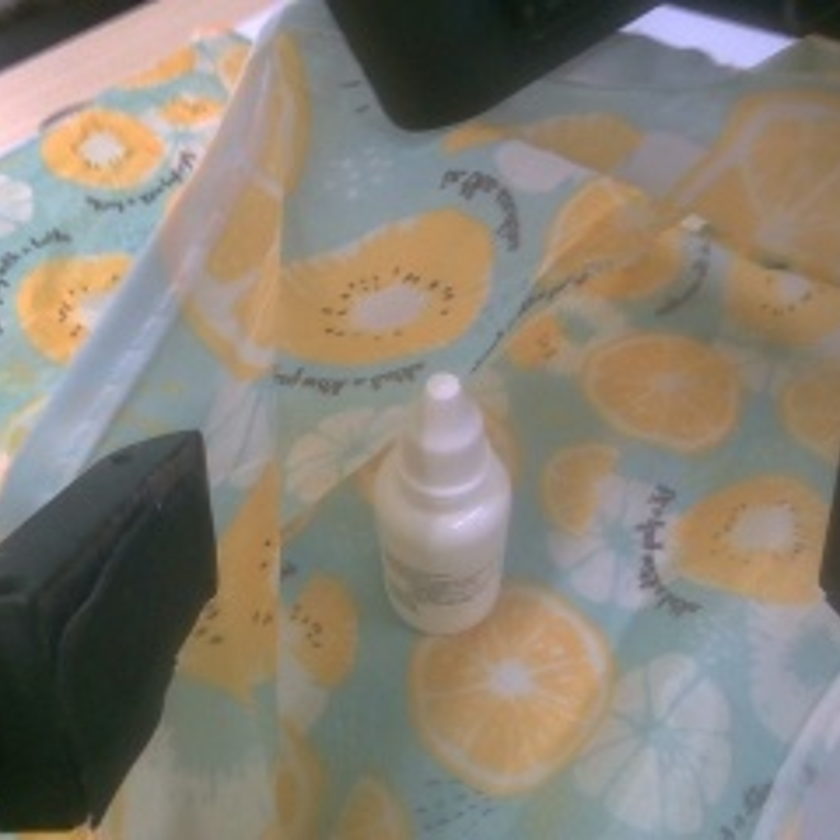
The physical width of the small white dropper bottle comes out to 2.9 cm.
